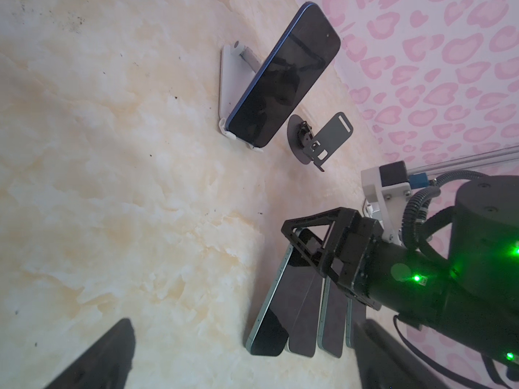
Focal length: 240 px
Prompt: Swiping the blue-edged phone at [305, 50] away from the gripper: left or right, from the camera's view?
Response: Right

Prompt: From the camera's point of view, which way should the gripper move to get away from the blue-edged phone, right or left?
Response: Left

